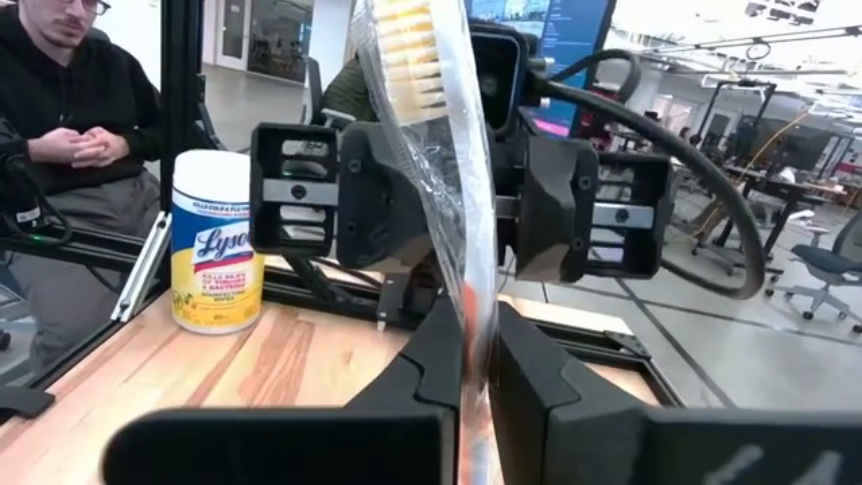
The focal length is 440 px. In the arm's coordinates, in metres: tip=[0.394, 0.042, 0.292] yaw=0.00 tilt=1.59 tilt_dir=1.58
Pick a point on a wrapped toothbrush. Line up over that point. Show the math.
Wrapped toothbrush: pixel (434, 121)
Where the gripper would land: below the image
Offset right in the image: about -0.019 m
Offset up in the image: about 0.001 m
Image right, in the arm's axes = (cos(yaw), sin(yaw)) = (cos(0.00), sin(0.00)) = (1.000, 0.000)
Image up, in the arm's axes = (-sin(yaw), cos(yaw)) = (0.000, 1.000)
Move = offset right * image right + offset up * image up = -0.019 * (1.000, 0.000) + 0.001 * (0.000, 1.000) = (-0.019, 0.001) m
Goal = tip + move = (0.394, 0.042) + (-0.019, 0.001) = (0.375, 0.043) m
Distance to move = sqrt((-0.019)^2 + 0.001^2) = 0.019 m
Lined up to begin with (within 0.02 m)? 0.019 < 0.02, so yes
